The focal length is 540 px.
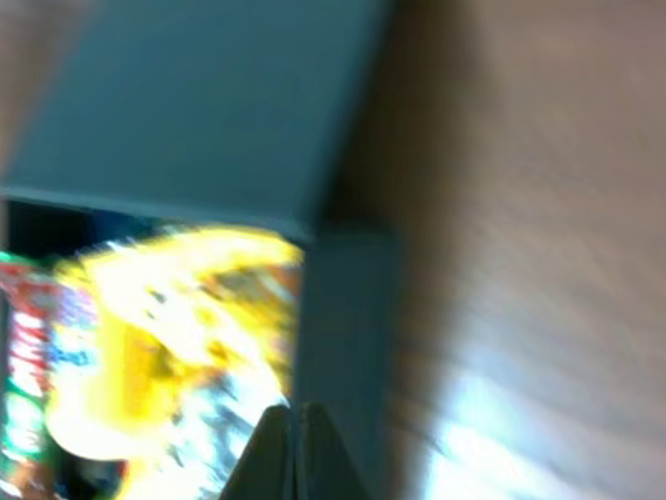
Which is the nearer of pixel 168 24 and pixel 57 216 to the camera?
pixel 168 24

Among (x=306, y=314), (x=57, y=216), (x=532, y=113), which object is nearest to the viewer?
(x=306, y=314)

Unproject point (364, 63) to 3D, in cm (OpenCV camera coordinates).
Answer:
(1.3, -8.2, 23.9)

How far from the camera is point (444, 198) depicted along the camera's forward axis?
22.9cm

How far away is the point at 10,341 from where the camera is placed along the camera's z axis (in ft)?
0.904

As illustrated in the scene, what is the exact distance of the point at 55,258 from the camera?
11.85 inches

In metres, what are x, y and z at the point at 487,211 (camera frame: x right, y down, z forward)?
(0.061, -0.015, 0.221)

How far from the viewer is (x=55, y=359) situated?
26.6 cm

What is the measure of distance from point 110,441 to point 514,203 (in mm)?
214

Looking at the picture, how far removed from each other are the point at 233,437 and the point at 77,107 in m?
0.180

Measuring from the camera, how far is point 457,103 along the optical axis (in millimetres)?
224

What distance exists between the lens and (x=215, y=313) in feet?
0.717

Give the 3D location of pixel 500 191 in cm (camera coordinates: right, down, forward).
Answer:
(6.6, -2.3, 21.8)

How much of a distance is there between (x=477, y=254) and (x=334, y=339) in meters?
0.070

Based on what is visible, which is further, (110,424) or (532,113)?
(110,424)

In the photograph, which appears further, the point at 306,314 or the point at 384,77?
the point at 384,77

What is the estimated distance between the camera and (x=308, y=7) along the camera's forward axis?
0.216m

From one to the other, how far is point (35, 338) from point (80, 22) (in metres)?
0.209

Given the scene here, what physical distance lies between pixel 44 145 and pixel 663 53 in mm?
269

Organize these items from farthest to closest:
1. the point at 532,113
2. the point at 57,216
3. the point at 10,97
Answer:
the point at 10,97, the point at 57,216, the point at 532,113

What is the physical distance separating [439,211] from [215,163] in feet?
0.314

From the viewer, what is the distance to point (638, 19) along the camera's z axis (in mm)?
191

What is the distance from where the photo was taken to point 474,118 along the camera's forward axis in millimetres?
221
